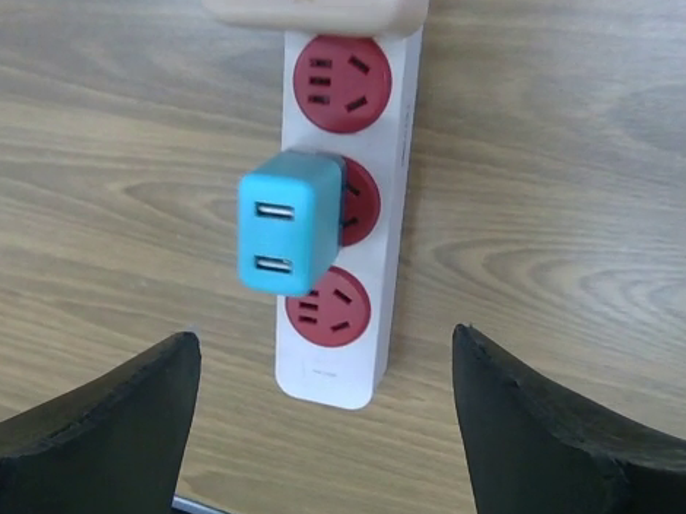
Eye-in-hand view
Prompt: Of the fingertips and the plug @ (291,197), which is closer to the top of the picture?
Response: The plug @ (291,197)

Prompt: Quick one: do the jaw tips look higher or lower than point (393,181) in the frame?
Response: Lower

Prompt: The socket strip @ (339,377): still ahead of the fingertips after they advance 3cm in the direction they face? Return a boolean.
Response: True

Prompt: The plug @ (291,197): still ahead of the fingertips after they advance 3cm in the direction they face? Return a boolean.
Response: True

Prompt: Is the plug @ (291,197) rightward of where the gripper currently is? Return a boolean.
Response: False

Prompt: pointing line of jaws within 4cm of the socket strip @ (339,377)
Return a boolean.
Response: False

